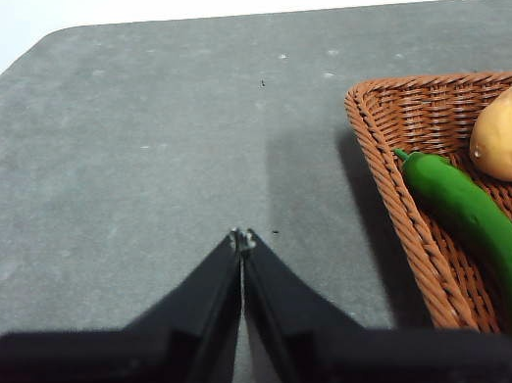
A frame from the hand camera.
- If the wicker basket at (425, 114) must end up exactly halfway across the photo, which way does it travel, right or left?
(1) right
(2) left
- 2
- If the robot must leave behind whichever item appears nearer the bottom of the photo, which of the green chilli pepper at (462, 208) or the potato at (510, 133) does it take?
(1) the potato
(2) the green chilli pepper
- 1
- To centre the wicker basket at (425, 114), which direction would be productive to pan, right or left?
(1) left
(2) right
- 2
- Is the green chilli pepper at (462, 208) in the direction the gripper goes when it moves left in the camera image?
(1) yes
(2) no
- 2
